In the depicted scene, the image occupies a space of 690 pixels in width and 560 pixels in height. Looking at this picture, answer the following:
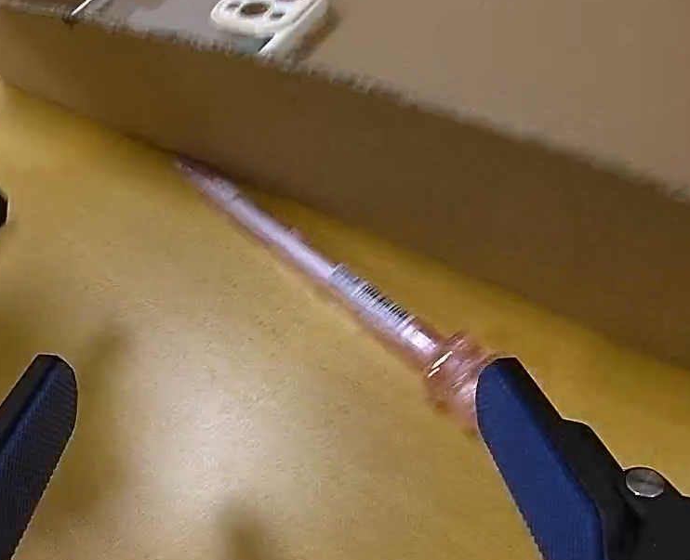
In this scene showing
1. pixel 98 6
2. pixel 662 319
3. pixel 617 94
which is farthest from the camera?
pixel 98 6

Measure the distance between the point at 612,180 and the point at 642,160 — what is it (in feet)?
0.37

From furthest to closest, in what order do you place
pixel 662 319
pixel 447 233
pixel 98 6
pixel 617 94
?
pixel 98 6 → pixel 617 94 → pixel 447 233 → pixel 662 319

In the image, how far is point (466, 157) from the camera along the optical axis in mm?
128

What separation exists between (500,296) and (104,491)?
142 millimetres

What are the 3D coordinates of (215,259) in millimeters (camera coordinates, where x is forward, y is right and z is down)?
(205, -47, -7)

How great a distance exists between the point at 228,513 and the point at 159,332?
0.07m

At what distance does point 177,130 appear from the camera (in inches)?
8.04

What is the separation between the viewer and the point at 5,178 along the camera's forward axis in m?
0.24

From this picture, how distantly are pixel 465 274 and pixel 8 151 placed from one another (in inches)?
9.23

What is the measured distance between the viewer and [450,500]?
0.499 feet

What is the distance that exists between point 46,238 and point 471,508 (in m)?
0.20

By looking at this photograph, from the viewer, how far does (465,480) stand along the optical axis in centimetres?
15.5

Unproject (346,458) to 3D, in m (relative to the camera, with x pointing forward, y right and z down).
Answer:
(0.162, 0.001, 0.053)

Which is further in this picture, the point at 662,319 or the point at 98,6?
the point at 98,6

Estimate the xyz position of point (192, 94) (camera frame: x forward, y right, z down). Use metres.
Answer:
(0.170, -0.048, -0.059)

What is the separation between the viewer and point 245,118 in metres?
0.17

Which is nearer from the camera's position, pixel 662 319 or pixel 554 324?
pixel 662 319

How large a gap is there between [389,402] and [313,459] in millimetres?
28

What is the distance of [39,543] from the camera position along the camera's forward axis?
152 mm

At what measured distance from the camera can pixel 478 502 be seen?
0.495 feet

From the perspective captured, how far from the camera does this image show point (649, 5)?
24.9cm

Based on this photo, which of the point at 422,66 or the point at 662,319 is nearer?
the point at 662,319
